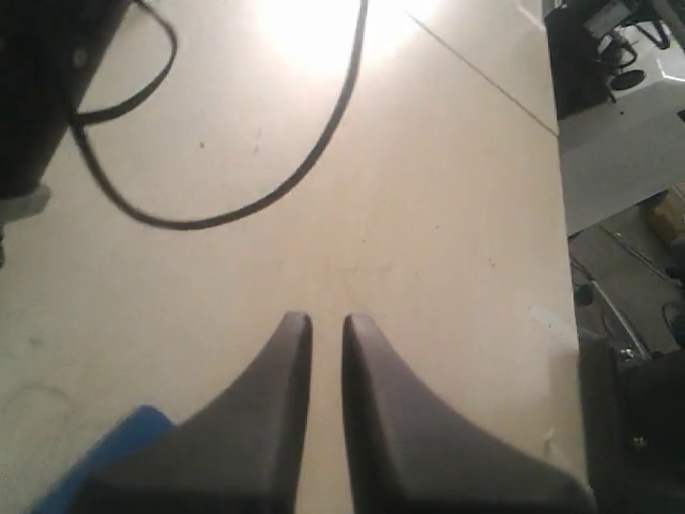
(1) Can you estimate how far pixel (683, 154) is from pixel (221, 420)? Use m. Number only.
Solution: 1.298
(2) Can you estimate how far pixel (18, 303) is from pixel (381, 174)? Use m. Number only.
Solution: 0.260
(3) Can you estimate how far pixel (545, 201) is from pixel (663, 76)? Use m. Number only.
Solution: 0.714
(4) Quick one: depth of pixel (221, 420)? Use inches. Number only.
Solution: 2.8
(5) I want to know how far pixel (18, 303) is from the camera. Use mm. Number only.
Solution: 216
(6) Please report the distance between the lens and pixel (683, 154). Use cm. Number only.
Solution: 112.2
